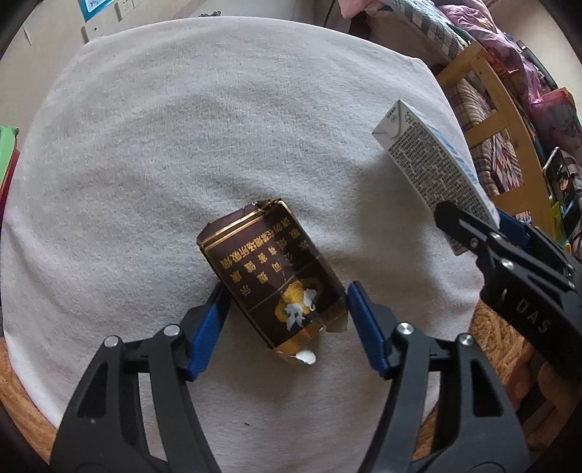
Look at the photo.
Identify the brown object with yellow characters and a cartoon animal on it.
It looks like a small packaged item in a brown wrapper, possibly a snack.
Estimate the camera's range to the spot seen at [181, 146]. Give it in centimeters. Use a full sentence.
The picture puts the spot seen at [181, 146] at a depth of 13.3 cm.
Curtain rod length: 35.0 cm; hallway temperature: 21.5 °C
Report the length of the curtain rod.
35.0 cm
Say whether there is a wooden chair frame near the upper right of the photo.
Yes, there is.
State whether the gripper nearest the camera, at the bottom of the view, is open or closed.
Partly closed, around an item.
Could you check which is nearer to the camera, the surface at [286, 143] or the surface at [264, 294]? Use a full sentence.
Of the surface at [286, 143] and the surface at [264, 294], the shallower in depth is the surface at [264, 294].
